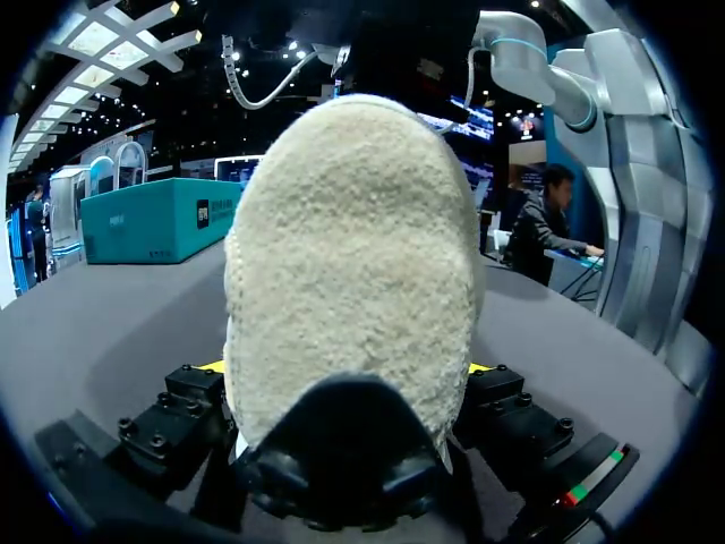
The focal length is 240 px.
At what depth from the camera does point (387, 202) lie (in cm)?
5.2

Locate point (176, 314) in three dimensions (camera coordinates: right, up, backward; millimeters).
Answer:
(-170, -41, -179)

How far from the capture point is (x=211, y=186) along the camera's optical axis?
413 mm

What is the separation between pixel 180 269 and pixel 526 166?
475.9 centimetres

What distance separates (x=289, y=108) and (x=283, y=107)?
0.442 ft

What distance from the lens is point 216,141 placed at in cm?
417.0

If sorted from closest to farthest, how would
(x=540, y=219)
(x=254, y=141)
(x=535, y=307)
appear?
1. (x=535, y=307)
2. (x=540, y=219)
3. (x=254, y=141)

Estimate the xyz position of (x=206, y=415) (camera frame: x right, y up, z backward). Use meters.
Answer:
(-0.045, -0.044, -0.053)

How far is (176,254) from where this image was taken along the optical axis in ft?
1.01

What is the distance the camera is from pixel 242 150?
4.42 m

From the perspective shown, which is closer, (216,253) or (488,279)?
(488,279)

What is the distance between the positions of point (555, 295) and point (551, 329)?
0.480 feet

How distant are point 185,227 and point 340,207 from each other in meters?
0.40

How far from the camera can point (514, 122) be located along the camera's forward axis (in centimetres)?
315.5

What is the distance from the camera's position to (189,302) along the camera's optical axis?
206 mm

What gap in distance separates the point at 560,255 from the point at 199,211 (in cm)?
133.7

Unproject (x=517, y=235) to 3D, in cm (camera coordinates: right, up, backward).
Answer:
(99.3, 22.2, -121.7)

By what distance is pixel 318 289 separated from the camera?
0.166ft

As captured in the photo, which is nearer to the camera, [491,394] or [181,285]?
[491,394]

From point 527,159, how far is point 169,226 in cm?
478.3

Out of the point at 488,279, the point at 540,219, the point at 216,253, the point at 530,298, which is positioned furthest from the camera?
the point at 540,219

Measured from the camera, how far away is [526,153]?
310.2cm

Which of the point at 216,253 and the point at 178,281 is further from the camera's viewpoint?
the point at 216,253
